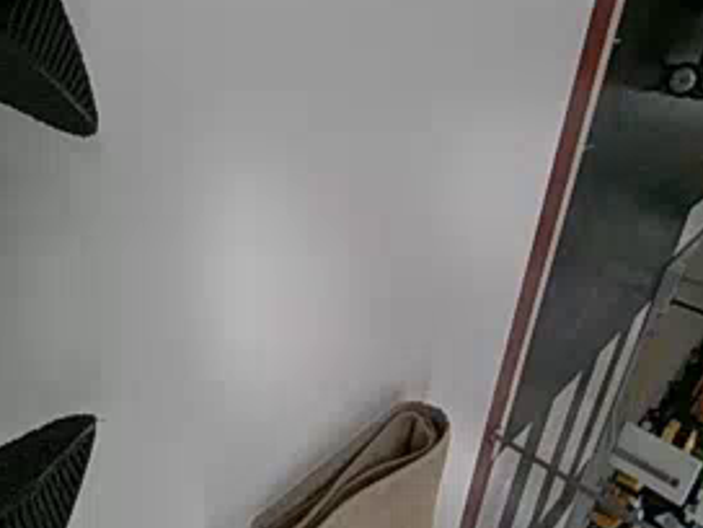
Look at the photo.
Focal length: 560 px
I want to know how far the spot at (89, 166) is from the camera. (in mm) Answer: 211mm
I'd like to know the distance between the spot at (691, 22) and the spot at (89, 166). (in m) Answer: 4.312m
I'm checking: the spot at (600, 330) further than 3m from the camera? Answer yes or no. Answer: yes
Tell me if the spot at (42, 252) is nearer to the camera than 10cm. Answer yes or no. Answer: no
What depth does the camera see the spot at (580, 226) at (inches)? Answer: 134.9in
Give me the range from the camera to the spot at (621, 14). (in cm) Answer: 271.7cm
